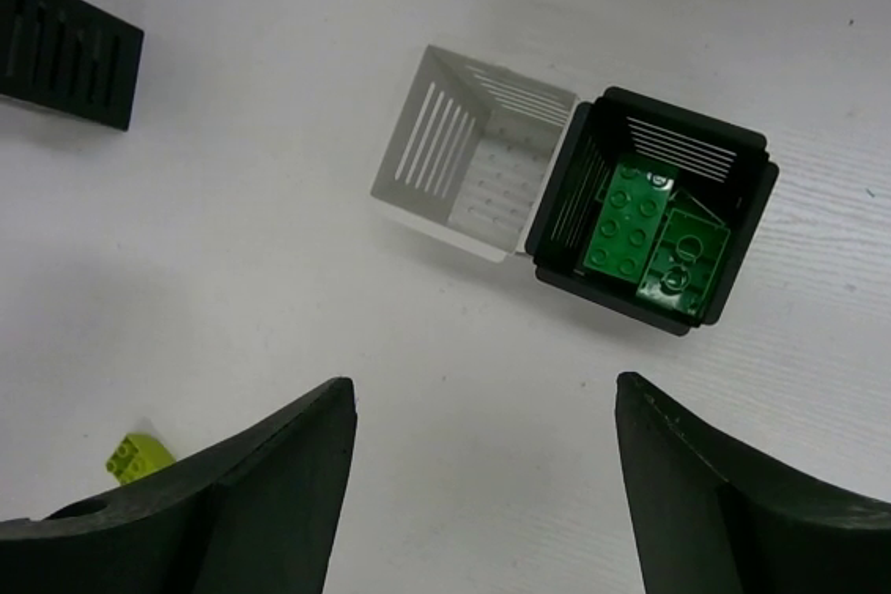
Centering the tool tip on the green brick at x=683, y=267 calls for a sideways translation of 9.4 cm to the right.
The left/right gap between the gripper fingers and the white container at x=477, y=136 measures 1.1 cm to the left.
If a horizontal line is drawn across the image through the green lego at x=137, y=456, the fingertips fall above it.
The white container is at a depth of 37.5 cm.
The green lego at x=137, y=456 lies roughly 39.1 cm from the fingertips.
